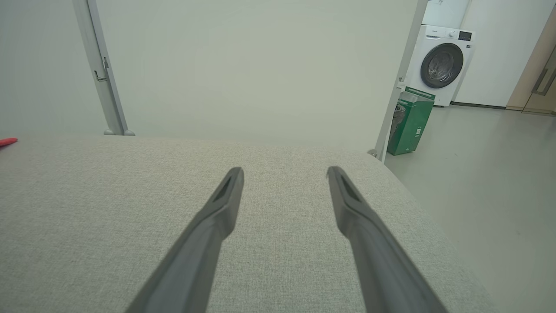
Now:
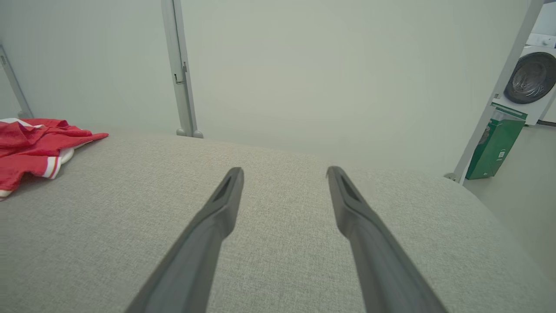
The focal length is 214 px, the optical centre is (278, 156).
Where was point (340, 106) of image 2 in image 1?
[273, 95]
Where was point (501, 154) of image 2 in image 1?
[418, 131]
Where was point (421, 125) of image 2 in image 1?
[344, 109]
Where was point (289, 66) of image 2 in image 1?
[219, 58]
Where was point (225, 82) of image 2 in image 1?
[154, 77]
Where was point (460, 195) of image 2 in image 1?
[367, 163]
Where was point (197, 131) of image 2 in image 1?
[128, 131]
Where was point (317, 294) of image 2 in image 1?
[231, 253]
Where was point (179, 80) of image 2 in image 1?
[100, 77]
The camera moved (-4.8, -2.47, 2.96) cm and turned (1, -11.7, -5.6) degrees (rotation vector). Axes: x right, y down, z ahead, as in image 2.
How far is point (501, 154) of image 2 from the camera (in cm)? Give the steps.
In image 1: (418, 131)
Lens distortion: too large to triangulate
Depth by eye ~ 104.4 cm
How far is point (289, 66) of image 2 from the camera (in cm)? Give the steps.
In image 1: (219, 58)
Lens distortion: small
With the camera's turn undone = (219, 58) rotated by (-1, 11.7, 5.6) degrees = (273, 62)
Shift in x = 273 - 289 = -16 px
Pixels from centre = 273 - 278 = -5 px
Depth = (focal length * move right - pixels from centre * move ahead) / shift = (214 * (-4.8) - (-5) * 2.96) / (-16) = (-1027.2 - (-14.8)) / (-16) = -1012.4 / (-16) = 63.3 cm
